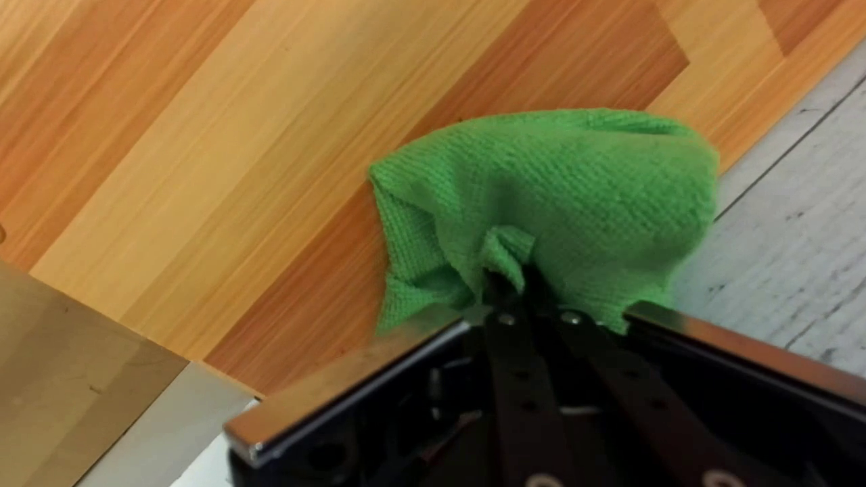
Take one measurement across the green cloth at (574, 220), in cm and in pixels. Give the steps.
True size ≈ 9.5 cm
Endpoints: (382, 222), (713, 220)
Size in the image = sqrt((713 - 382)^2 + (222 - 220)^2) = 331 px
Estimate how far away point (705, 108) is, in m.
0.181
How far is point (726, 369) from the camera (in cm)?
10.2
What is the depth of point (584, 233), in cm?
12.9
